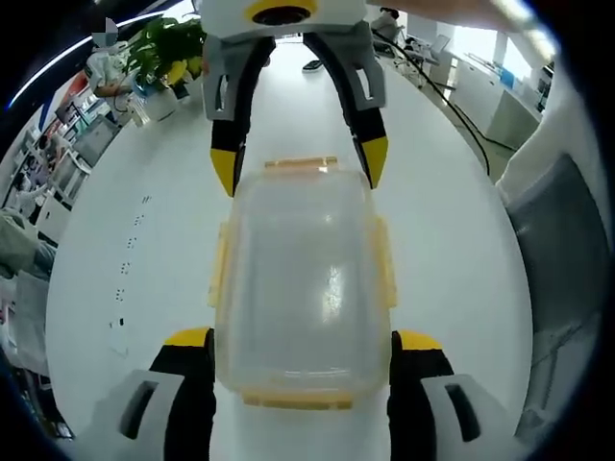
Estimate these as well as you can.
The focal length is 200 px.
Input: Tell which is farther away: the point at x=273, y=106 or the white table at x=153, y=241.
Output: the point at x=273, y=106
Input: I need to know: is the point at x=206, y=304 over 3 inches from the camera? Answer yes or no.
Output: yes
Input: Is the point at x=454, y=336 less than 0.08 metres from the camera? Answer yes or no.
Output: no
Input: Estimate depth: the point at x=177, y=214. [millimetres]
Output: 252 millimetres
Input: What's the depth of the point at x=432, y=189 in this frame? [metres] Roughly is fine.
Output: 0.23 metres
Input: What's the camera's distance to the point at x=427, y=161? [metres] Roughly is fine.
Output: 0.25 metres
